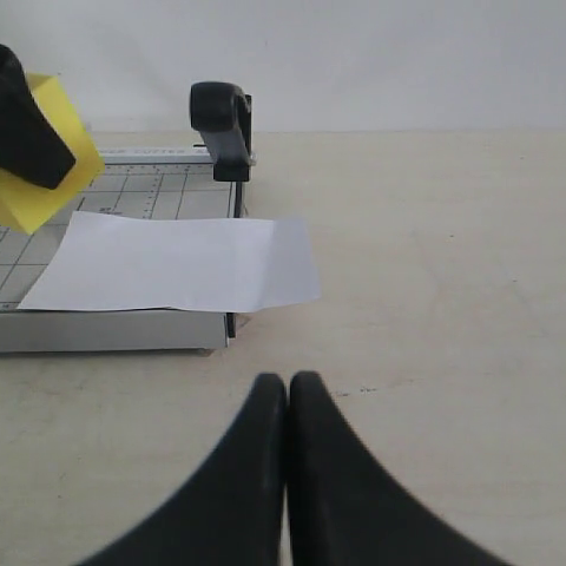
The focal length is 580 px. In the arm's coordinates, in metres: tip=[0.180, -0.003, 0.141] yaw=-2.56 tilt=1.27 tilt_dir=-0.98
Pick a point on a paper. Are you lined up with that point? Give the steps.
Paper: at (113, 262)
Where the gripper would land if lowered vertically: below the image
Offset right in the image ~ -0.119 m
Offset up in the image ~ 0.241 m
Image right, in the arm's axes = (cos(yaw), sin(yaw)) = (cos(-2.56), sin(-2.56)) = (-0.836, -0.549)
Image up, in the arm's axes = (-sin(yaw), cos(yaw)) = (0.549, -0.836)
Move = offset right * image right + offset up * image up = -0.119 * (-0.836, -0.549) + 0.241 * (0.549, -0.836) = (0.232, -0.136) m
Target = tip + move = (0.180, -0.003) + (0.232, -0.136) = (0.412, -0.139) m
Length of the move = sqrt(0.232**2 + (-0.136)**2) = 0.269 m
Lined up (within 0.02 m)? 0.269 >= 0.02, so no
